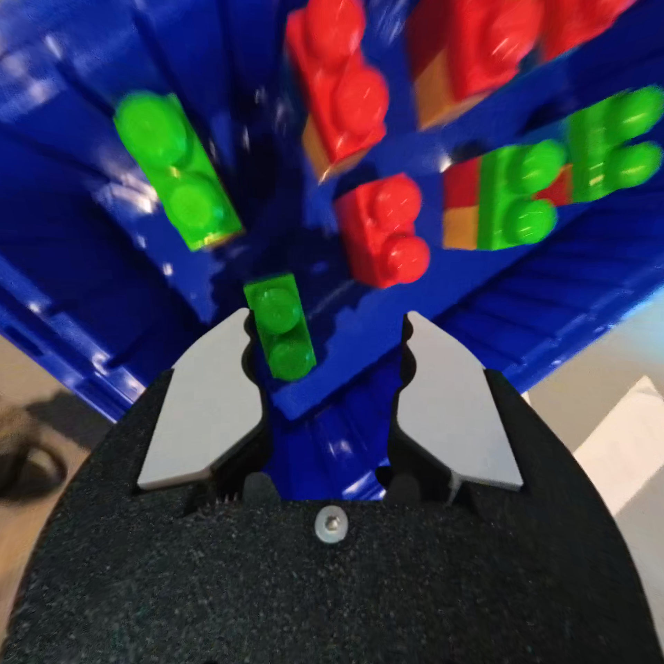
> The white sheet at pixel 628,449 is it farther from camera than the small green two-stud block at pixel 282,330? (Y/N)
Y
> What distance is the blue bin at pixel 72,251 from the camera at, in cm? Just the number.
14.6
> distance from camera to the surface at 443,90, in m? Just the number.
0.183
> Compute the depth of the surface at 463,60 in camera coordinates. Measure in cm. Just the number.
16.1
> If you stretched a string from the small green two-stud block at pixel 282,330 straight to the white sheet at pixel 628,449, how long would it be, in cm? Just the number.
60.8
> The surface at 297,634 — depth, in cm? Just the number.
3.7
